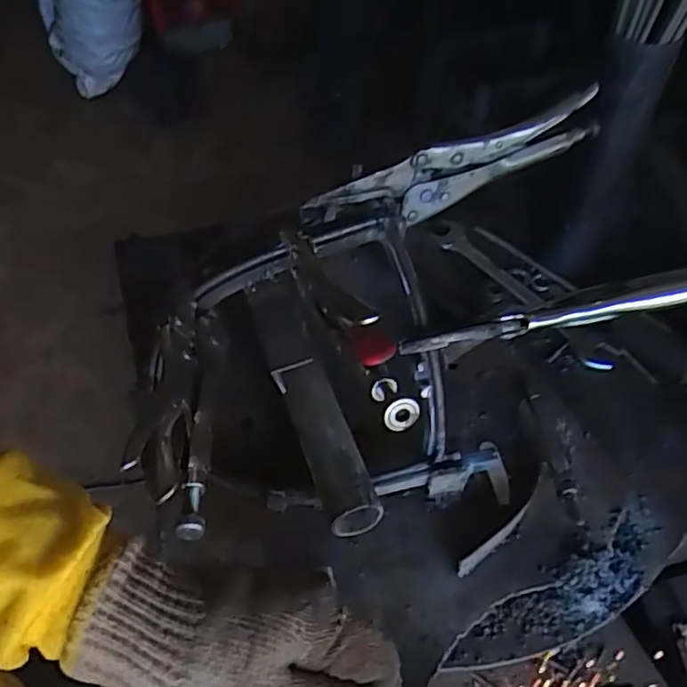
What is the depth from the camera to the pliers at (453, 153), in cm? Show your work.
Opposite edges: (304, 219), (599, 89)
True size across the view ≈ 21.4 cm
Size in the image = √((599 − 304)² + (219 − 89)²) = 322 px
Focal length ≈ 640 px
Distance from the camera = focal length × true size / size in the image = 640 × 21.4 / 322 = 42.5 cm
